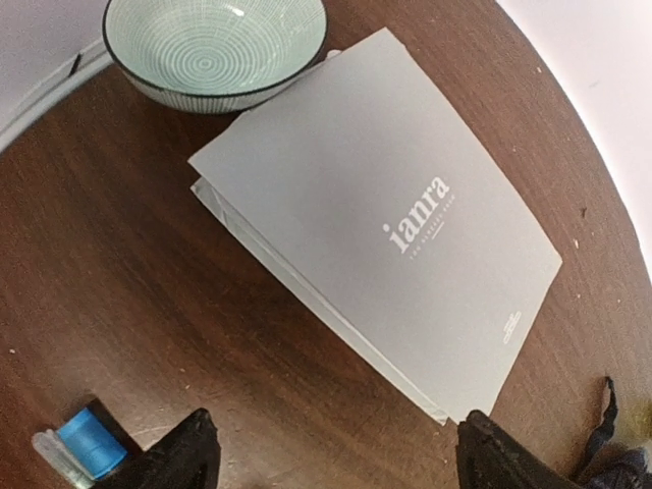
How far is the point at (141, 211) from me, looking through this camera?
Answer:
It's roughly 163 millimetres from the lens.
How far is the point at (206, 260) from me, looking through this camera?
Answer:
It's roughly 174 millimetres from the lens.
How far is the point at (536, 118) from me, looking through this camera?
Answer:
It's roughly 304 millimetres from the lens.
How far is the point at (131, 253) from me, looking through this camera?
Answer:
It's roughly 159 millimetres from the lens.
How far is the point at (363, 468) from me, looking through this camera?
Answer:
It's roughly 191 millimetres from the lens.
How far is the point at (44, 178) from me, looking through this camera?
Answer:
It's roughly 142 millimetres from the lens.
